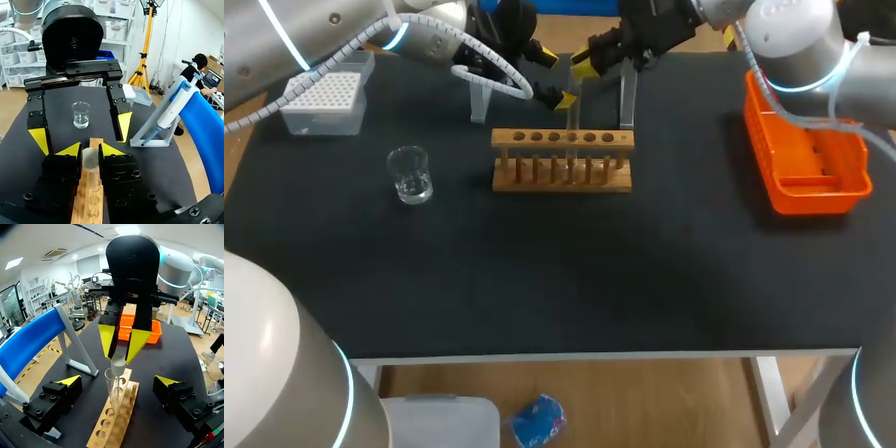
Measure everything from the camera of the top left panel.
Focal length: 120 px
the point at (26,169) camera range (m):
0.257
lens-to-point at (148,14) distance (m):
1.383
depth of the point at (168,122) (m):
0.254
farther from viewpoint the point at (15,53) vs the point at (20,84):
point at (20,84)
